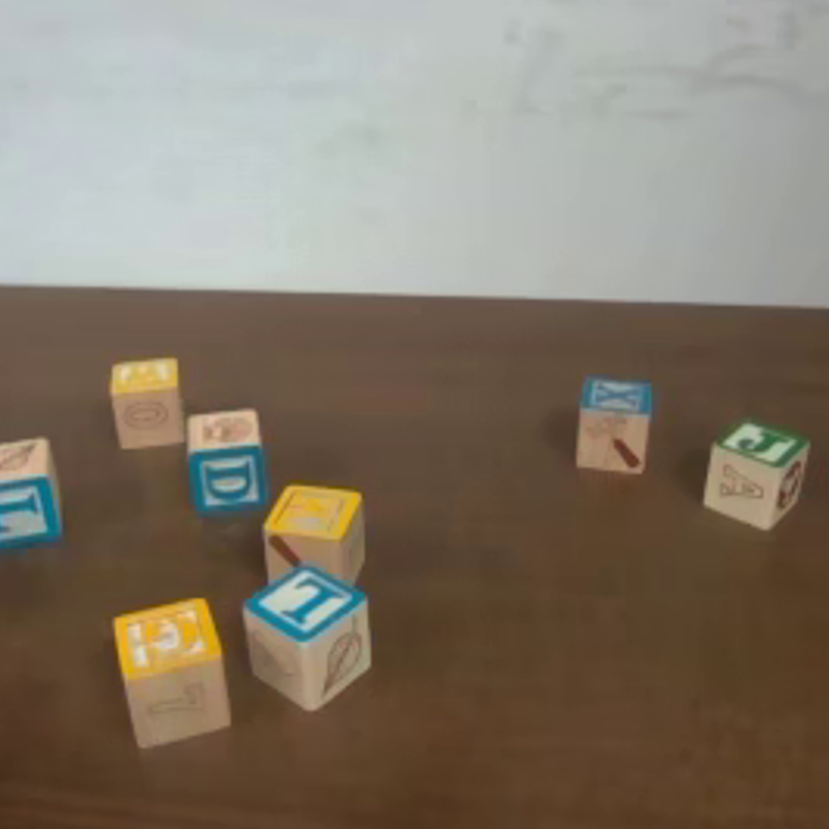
> would the wooden block near (306, 612) be more than 3.1 cm across
Answer in JSON.
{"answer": true}
